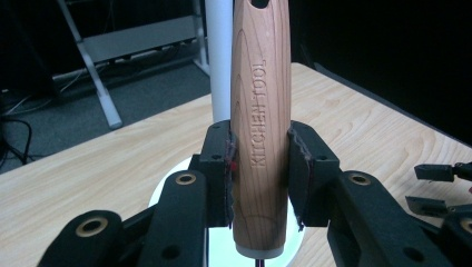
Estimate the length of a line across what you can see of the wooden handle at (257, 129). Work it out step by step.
Real size ≈ 2.2 cm
Opposite edges: (232, 129), (288, 129)
Size in pixels = 288 - 232 = 56 px
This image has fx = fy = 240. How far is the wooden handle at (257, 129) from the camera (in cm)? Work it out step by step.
Distance = focal length · real size / size in pixels = 240 · 2.2 / 56 = 9.4 cm
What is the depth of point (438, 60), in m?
1.075
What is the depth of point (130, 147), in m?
0.417
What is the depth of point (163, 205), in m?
0.061
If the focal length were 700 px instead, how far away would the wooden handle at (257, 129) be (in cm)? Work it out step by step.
Distance = focal length · real size / size in pixels = 700 · 2.2 / 56 = 27.5 cm
